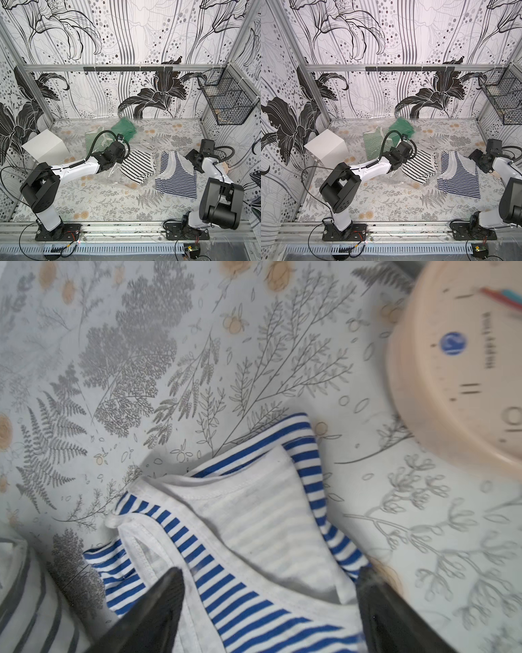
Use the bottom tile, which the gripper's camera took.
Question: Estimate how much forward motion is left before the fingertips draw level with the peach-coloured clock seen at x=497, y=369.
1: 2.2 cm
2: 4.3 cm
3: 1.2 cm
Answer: 2

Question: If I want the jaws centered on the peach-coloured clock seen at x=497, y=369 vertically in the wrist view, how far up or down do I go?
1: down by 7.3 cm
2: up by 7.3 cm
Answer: 2

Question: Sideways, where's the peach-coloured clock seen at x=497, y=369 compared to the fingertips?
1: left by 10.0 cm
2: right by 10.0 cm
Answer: 2

